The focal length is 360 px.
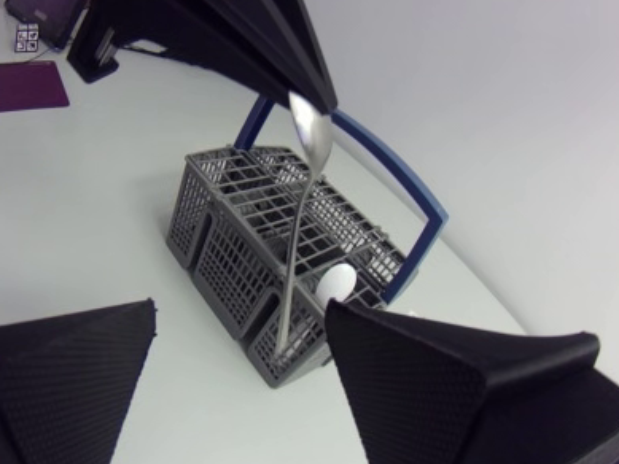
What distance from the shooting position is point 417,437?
0.059m

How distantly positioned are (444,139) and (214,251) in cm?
55.3

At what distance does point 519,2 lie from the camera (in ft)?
1.636

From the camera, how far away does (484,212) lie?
66.6 cm

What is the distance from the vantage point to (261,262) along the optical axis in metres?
0.289

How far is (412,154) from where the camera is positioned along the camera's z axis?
74.3cm

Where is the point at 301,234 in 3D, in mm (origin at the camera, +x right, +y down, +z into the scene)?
(-7, 2, 311)

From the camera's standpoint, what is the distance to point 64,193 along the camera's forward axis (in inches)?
14.38

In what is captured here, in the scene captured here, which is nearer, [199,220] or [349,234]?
[199,220]

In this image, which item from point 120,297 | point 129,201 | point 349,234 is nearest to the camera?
point 120,297

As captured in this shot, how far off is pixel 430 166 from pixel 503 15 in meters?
0.356

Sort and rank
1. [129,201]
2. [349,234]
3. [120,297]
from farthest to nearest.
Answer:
1. [129,201]
2. [349,234]
3. [120,297]

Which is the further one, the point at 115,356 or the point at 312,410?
the point at 312,410

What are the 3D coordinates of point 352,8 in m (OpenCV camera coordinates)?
(0.123, -0.521, 0.736)

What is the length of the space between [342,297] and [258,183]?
0.483 ft

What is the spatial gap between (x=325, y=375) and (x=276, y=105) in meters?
0.711

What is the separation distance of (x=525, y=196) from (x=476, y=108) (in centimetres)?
19.1

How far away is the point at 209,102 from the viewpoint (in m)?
0.734

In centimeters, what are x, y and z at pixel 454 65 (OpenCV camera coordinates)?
(30.4, -32.3, 63.2)

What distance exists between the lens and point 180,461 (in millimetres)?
231

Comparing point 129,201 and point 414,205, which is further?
point 414,205

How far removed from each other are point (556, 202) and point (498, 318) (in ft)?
0.784

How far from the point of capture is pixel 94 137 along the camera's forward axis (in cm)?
46.9
